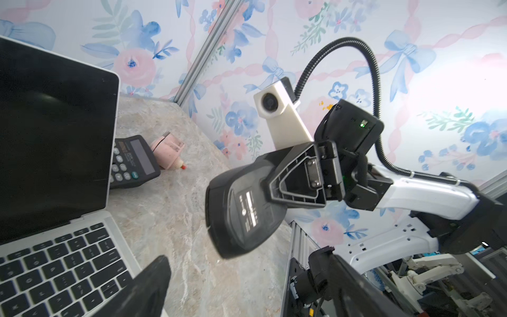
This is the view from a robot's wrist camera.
1. If you stood opposite the camera facing the lens, which side is the laptop on, right or left?
[A] left
[B] right
B
2. If a fog effect that thickens with distance were added to this image, which of the laptop or the black calculator would stay more clearly visible?
[A] the laptop
[B] the black calculator
A
3. Towing the black calculator and the laptop away from the lens together, is the laptop the trailing one?
[A] no
[B] yes
B
